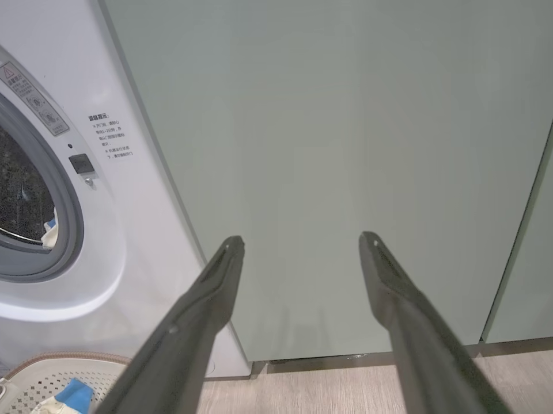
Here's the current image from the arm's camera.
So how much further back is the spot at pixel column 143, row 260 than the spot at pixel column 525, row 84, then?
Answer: 6.2 inches
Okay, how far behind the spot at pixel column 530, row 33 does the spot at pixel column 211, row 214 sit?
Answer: 5.1 inches
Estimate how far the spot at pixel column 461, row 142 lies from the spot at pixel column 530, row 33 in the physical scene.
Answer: 4.3 inches
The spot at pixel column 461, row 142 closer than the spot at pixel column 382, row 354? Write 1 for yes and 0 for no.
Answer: 1
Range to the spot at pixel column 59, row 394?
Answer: 21.1 inches
